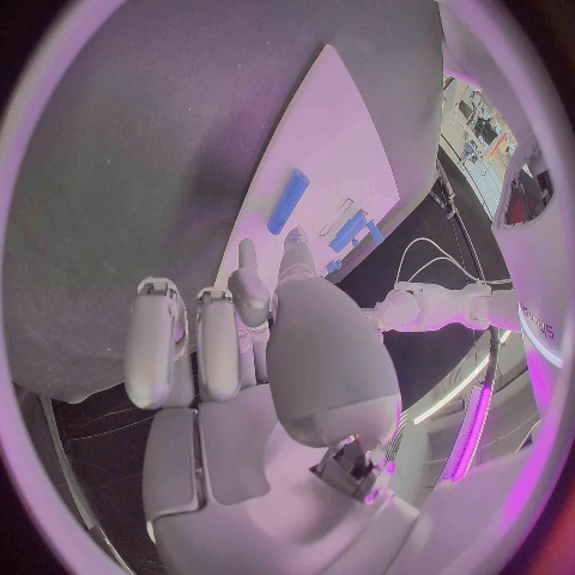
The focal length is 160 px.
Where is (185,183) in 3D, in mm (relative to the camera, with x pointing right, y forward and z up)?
(-59, 80, 50)

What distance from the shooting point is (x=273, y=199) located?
0.430 feet

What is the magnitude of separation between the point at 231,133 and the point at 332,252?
10.98 inches

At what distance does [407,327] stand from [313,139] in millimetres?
453

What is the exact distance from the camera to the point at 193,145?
0.218ft

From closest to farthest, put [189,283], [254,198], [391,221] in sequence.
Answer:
1. [254,198]
2. [189,283]
3. [391,221]

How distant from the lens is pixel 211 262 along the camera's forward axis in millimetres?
153

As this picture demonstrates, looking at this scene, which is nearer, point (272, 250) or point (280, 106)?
point (280, 106)

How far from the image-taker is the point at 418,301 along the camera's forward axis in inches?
13.98

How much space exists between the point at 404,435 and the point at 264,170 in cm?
246.5

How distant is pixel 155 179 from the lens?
0.215ft

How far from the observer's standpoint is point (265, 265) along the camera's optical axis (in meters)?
0.215

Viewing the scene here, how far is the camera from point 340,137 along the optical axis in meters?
0.109

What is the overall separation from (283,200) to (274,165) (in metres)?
0.024

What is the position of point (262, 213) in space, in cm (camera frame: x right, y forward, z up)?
(-1.7, 13.8, 5.2)

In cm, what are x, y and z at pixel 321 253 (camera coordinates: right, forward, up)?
(7.3, 29.0, 5.0)

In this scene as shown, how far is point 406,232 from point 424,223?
0.099 metres

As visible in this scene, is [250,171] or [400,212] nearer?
[250,171]

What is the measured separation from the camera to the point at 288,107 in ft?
0.247

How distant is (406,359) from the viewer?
889mm

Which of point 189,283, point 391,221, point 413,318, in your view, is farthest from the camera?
point 391,221

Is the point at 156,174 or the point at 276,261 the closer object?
the point at 156,174

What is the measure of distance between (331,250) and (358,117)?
0.728ft
